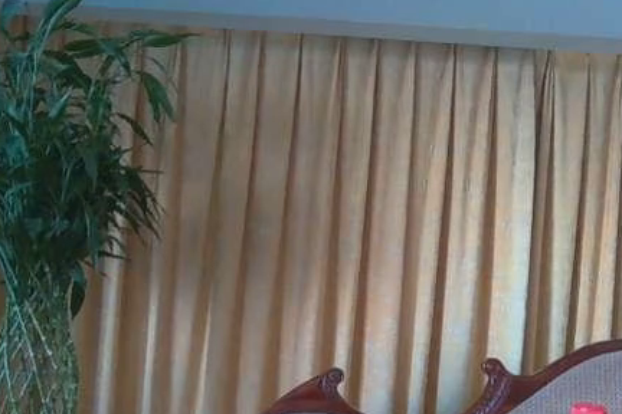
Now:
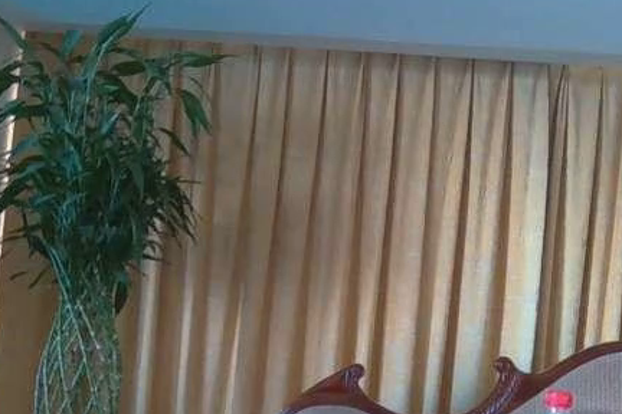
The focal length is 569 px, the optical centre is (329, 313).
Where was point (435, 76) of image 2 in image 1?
[416, 62]
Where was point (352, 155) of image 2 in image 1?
[328, 146]
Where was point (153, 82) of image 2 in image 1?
[109, 62]
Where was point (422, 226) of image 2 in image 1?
[403, 220]
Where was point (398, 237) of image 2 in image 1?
[378, 233]
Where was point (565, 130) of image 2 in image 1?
[551, 118]
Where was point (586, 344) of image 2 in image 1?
[577, 344]
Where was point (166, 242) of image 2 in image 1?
[128, 238]
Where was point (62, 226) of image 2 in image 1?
[8, 219]
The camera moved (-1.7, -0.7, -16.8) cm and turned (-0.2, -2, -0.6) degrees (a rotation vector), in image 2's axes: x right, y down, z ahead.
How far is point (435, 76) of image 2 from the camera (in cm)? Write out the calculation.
Same point in image 1: (416, 62)
Lens distortion: small
With the camera's turn undone = (416, 62) rotated by (0.2, 2, 0.6) degrees = (439, 59)
Shift in y = 59 - 76 = -17 px
Pixels from centre = 59 - 313 = -254 px
Depth = (focal length * move down - pixels from centre * move ahead) / shift = (569 * (-0.7) - (-254) * (-16.8)) / (-17) = (-398.3 - 4267.2) / (-17) = -4665.5 / (-17) = 274.4 cm
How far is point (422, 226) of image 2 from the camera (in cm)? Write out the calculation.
Same point in image 1: (403, 220)
Lens distortion: small
With the camera's turn undone = (403, 220) rotated by (0.2, 2, 0.6) degrees = (424, 218)
Shift in y = 218 - 226 = -8 px, too small to triangulate
Depth by eye: about 270.3 cm
